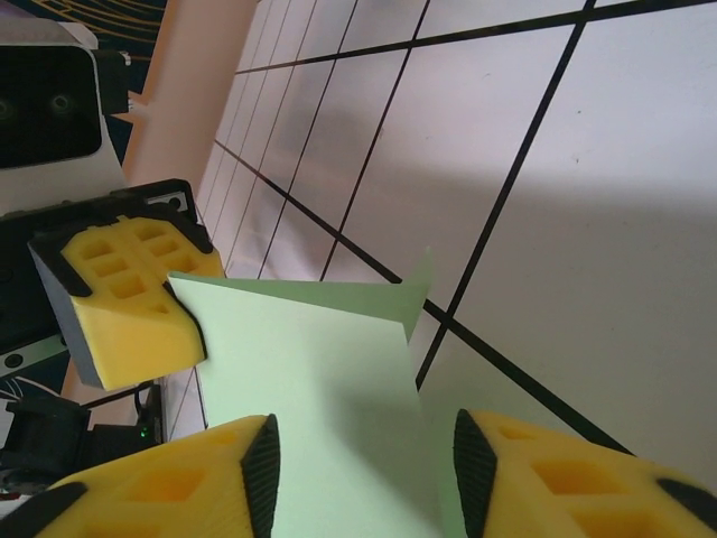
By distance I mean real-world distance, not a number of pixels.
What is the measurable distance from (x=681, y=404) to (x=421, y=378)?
7.9cm

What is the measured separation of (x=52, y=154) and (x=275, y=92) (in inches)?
11.35

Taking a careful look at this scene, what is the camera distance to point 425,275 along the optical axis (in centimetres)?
16.4

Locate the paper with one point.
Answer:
(325, 382)

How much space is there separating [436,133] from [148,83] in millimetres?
617

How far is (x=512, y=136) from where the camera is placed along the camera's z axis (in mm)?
142

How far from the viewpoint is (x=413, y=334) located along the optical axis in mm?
162

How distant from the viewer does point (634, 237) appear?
101 mm

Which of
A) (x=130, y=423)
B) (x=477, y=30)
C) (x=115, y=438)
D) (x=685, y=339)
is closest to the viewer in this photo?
(x=685, y=339)

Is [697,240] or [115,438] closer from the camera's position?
[697,240]

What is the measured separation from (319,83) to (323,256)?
14.4cm

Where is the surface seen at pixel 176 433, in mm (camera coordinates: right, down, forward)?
(-184, 161, 446)

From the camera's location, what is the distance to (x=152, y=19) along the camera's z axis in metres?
0.62

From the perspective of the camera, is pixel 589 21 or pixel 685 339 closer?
pixel 685 339

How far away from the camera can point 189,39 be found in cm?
64.2

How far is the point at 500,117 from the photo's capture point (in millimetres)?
148

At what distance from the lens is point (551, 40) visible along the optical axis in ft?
0.45

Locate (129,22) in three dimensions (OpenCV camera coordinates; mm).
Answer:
(-321, -352, 614)
